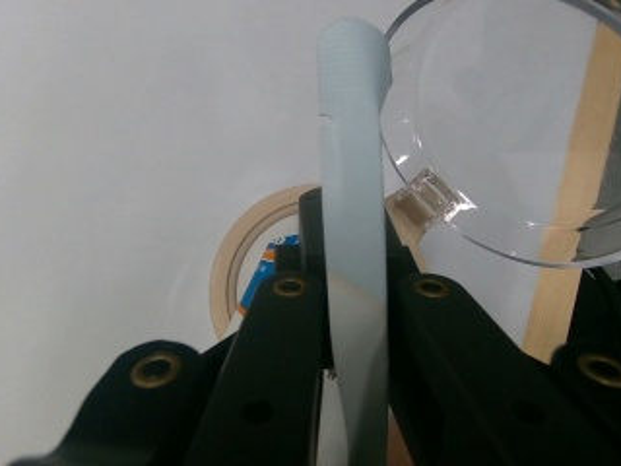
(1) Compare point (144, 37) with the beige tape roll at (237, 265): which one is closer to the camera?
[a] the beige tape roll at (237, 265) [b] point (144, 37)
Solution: [a] the beige tape roll at (237, 265)
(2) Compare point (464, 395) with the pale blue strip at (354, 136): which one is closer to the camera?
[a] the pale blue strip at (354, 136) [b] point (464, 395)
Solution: [b] point (464, 395)
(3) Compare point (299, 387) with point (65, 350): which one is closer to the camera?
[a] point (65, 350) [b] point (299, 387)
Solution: [b] point (299, 387)
